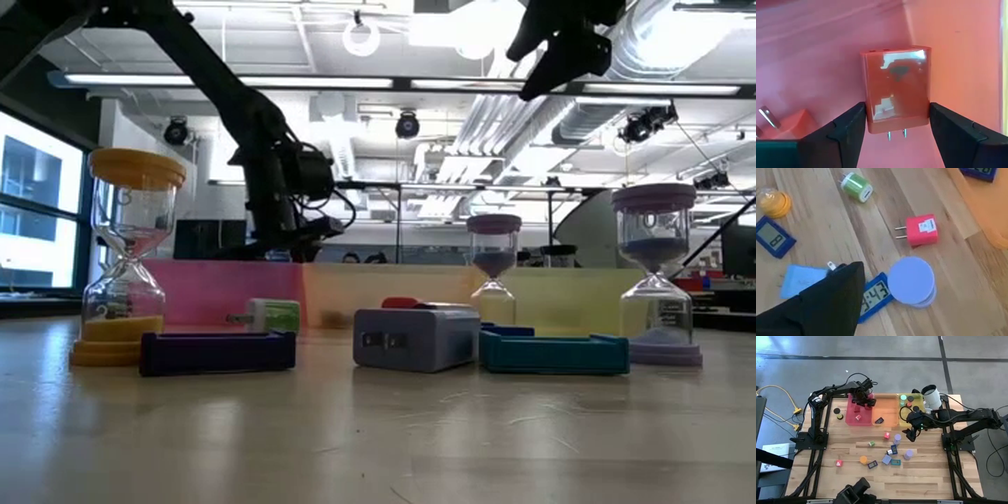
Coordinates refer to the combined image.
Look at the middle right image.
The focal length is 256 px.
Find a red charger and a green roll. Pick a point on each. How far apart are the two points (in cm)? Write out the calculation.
Red charger: at (921, 230), depth ≈ 32.2 cm
Green roll: at (855, 187), depth ≈ 36.0 cm
Difference in the image plane ≈ 11.1 cm
Depth difference = 36.0 - 32.2 = 3.8 cm
Distance = sqrt(difference in the image plane^2 + depth difference^2) = sqrt(11.1^2 + 3.8^2) = 11.7 cm
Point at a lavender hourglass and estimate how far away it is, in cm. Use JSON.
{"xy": [912, 280], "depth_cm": 23.7}
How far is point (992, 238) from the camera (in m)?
0.31
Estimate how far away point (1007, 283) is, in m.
0.32
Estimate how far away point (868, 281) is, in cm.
34.0
